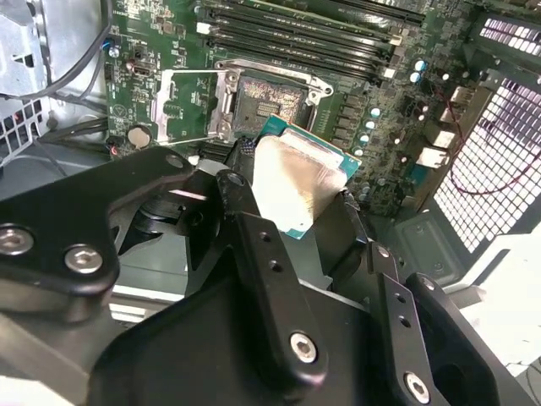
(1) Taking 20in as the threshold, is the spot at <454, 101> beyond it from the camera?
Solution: nope
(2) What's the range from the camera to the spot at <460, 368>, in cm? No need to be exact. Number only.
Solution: 9
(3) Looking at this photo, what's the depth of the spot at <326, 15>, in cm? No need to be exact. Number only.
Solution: 26
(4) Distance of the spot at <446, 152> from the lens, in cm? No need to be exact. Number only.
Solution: 29
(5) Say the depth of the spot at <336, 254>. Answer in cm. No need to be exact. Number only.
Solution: 13
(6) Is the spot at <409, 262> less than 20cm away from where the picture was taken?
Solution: nope
